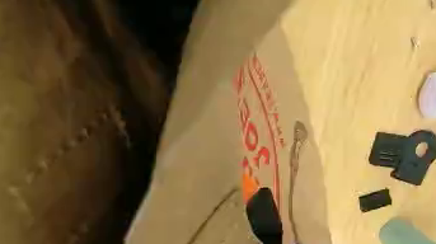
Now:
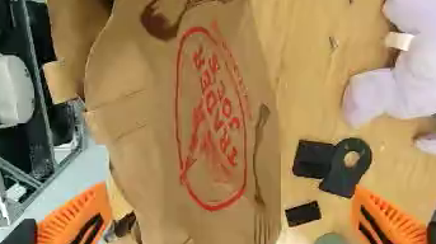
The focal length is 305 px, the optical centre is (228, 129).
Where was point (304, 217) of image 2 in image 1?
[376, 203]
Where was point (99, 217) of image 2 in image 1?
moved
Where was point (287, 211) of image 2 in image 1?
[361, 198]
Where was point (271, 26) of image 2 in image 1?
[362, 27]
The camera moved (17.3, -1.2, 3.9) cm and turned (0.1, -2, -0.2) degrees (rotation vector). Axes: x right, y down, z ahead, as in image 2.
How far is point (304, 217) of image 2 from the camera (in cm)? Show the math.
In image 1: (376, 203)
Lens distortion: small
With the camera's turn undone = (376, 203) rotated by (-0.1, 2, 0.2) degrees = (389, 205)
Parallax in x = 389 - 304 = 85 px
Pixels from centre = 389 - 228 = 161 px
Depth = (focal length * move right - pixels from centre * move ahead) / parallax = (305 * 17.3 - 161 * 3.9) / 85 = (5276.5 - 627.9) / 85 = 4648.6 / 85 = 54.7 cm
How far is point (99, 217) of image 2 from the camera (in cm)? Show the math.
In image 1: it moved, so can't triangulate
Estimated depth ~ 16.5 cm
